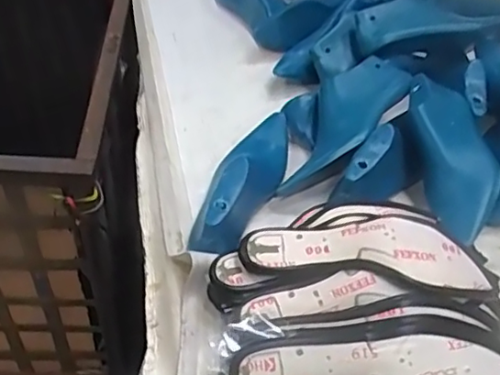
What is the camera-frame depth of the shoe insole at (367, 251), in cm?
55.3
